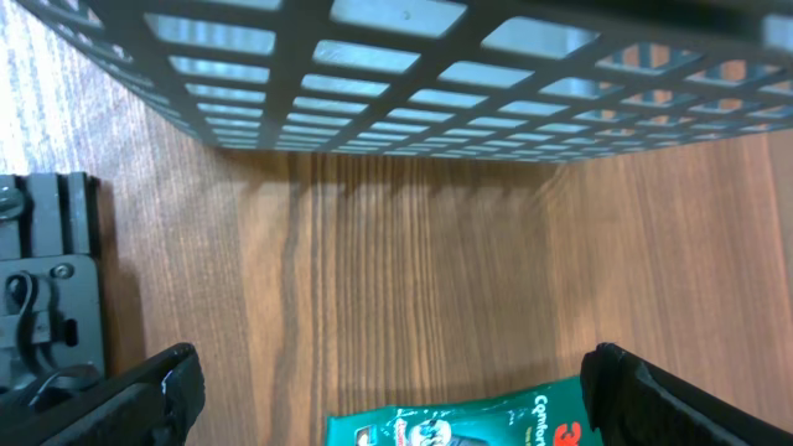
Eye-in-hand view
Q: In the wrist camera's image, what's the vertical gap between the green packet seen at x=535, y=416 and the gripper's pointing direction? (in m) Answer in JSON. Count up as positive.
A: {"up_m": -0.229}
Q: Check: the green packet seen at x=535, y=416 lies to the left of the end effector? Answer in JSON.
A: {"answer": false}
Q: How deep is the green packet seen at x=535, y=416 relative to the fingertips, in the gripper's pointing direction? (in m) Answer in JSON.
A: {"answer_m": 0.166}
